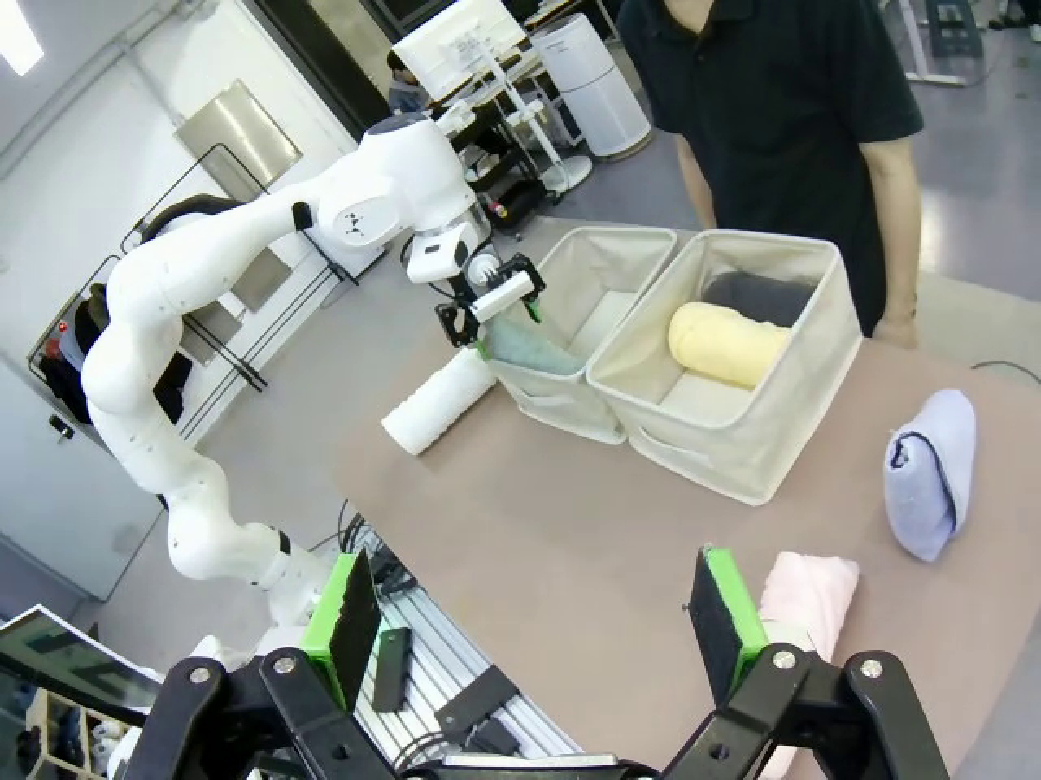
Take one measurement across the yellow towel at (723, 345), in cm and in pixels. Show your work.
Physical size ≈ 9.0 cm
Edge pixels: (712, 378), (735, 310)
Size in the image = √((735 − 712)² + (378 − 310)²) = 72 px
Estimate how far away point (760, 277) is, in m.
0.72
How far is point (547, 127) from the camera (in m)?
3.35
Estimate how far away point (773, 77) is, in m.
0.62
